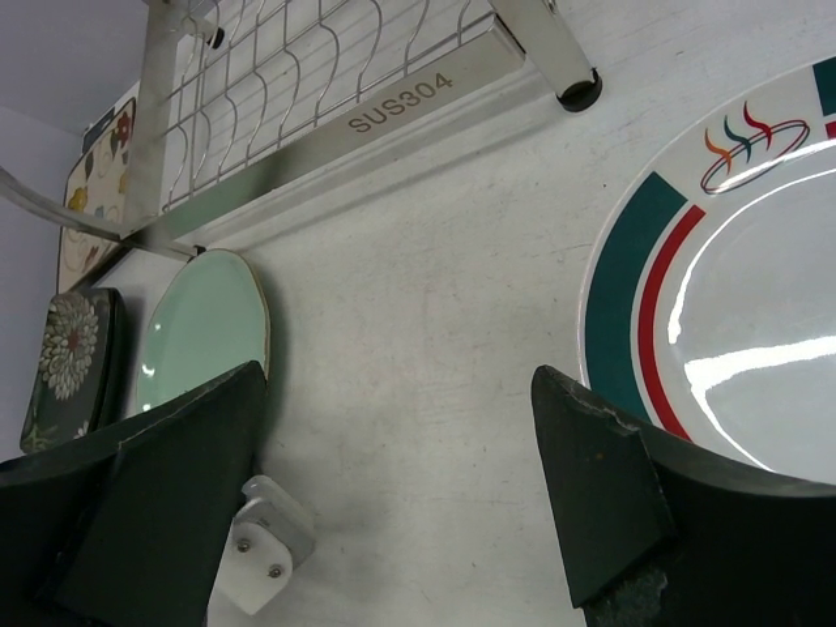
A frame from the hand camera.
[request] Is the fingertip distance to the plate near (707, 325) shorter than 100 millimetres? Write 1 for yes and 0 for no.
[reply] 0
